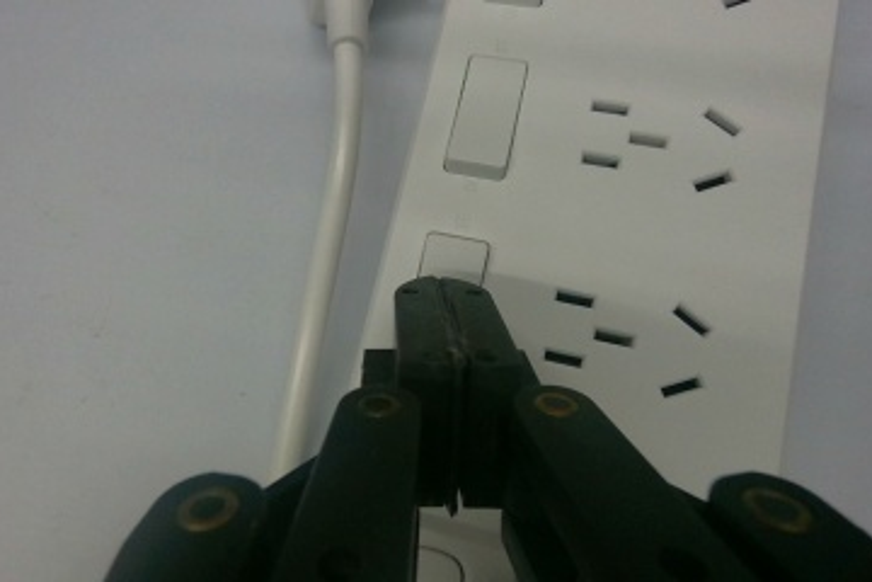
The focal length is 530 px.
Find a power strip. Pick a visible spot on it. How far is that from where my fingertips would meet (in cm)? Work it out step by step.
Where the fingertips would meet: pixel (433, 321), depth: about 11.2 cm
Power strip: pixel (609, 187), depth: about 11.3 cm
Forward = object depth - fingertip depth = 11.3 - 11.2 = 0.1 cm
Right of the fingertips: about 3.8 cm
Down from the fingertips: about -2.9 cm
Total distance = sqrt(forward^2 + right^2 + down^2) = sqrt(0.1^2 + 3.8^2 + (-2.9)^2) = 4.8 cm
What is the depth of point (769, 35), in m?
0.114
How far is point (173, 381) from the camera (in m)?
0.146
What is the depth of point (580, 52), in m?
0.120
